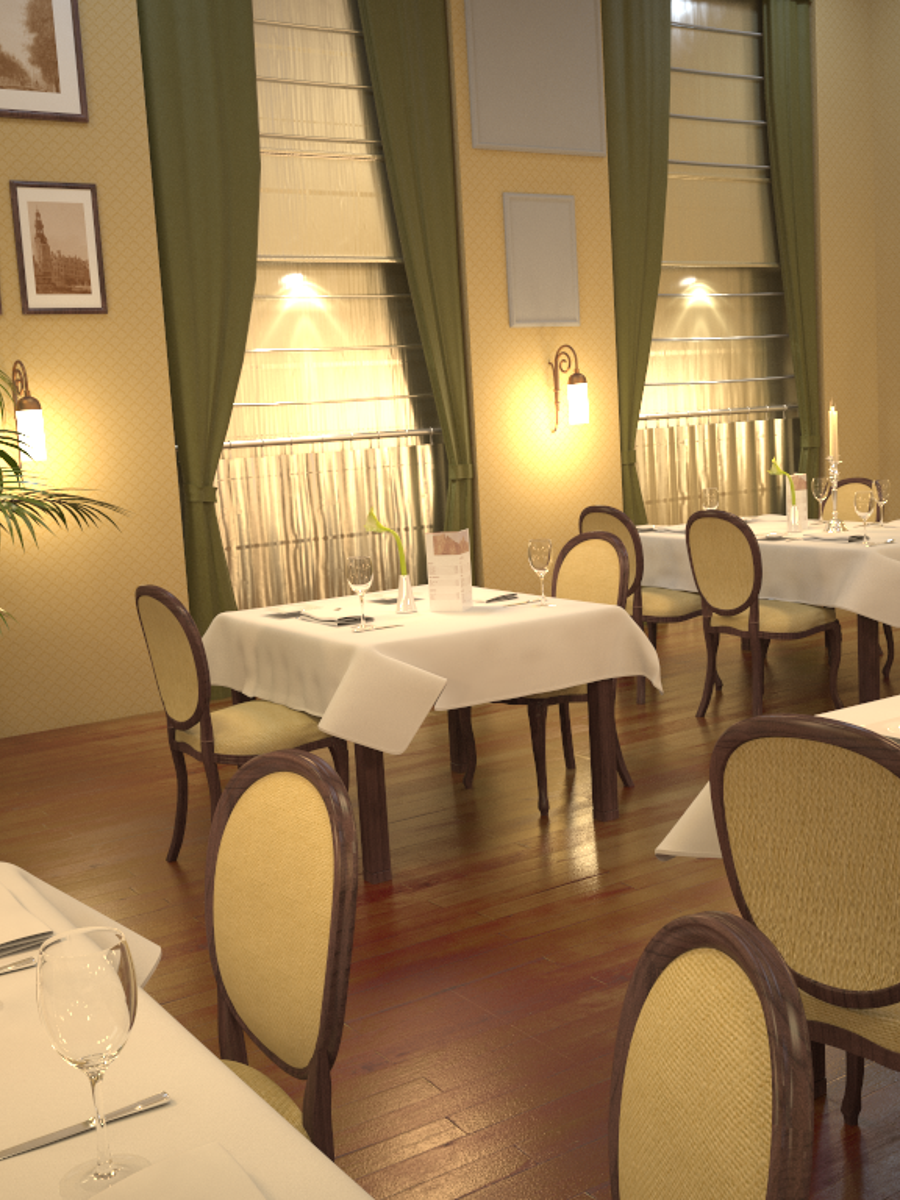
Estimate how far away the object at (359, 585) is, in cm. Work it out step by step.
Opposite edges: (359, 556), (359, 630)
Real span: about 24.3 cm
Span in pixels = 630 - 556 = 74 px
Focal length: about 1390 px
Distance from the camera = focal length * real span / span in pixels = 1390 * 24.3 / 74 = 456.4 cm
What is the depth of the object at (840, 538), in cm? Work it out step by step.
Opposite edges: (801, 535), (870, 540)
Real span: about 31.3 cm
Span in pixels = sqrt((870 - 801)^2 + (540 - 535)^2) = 69 px
Distance from the camera = focal length * real span / span in pixels = 1390 * 31.3 / 69 = 630.5 cm
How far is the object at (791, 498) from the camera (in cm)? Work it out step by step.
Opposite edges: (776, 453), (801, 532)
Real span: about 40.6 cm
Span in pixels = sqrt((801 - 776)^2 + (532 - 453)^2) = 83 px
Distance from the camera = focal length * real span / span in pixels = 1390 * 40.6 / 83 = 679.9 cm
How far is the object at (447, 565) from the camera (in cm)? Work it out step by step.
Opposite edges: (450, 531), (451, 612)
Real span: about 27.9 cm
Span in pixels = sqrt((451 - 450)^2 + (612 - 531)^2) = 81 px
Distance from the camera = focal length * real span / span in pixels = 1390 * 27.9 / 81 = 478.8 cm
